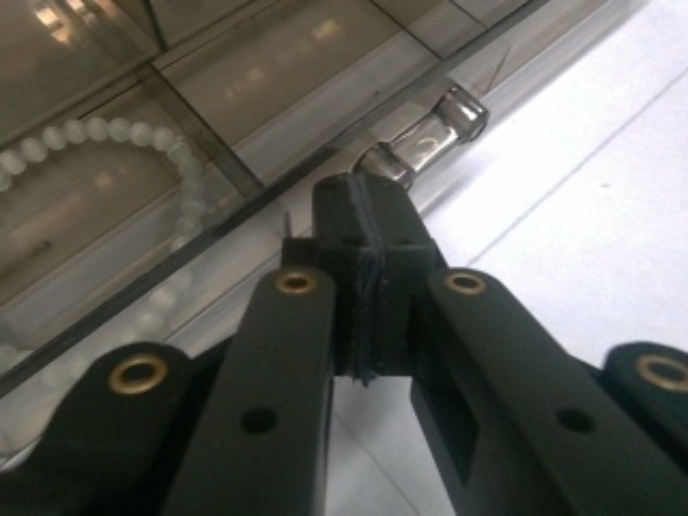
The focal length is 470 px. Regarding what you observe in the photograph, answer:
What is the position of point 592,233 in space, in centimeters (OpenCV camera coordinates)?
(6.4, -0.6, 12.3)

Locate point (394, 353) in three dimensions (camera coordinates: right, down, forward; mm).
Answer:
(9, 18, 88)

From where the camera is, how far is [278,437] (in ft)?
0.168

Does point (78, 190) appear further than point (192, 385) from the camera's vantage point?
Yes

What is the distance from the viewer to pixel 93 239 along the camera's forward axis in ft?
0.376

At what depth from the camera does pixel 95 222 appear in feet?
0.382

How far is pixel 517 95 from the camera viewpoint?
0.139 metres

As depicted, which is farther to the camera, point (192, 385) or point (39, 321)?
point (39, 321)

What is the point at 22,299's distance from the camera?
0.353 feet

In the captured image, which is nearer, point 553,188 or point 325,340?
point 325,340

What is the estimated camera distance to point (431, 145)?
0.110 m

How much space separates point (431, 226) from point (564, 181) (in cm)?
4.0

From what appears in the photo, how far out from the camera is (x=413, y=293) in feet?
0.279

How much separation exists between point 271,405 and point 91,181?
0.095m

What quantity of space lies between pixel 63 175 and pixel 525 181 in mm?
122

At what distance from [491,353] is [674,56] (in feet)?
0.455

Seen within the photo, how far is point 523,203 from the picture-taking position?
0.125 metres
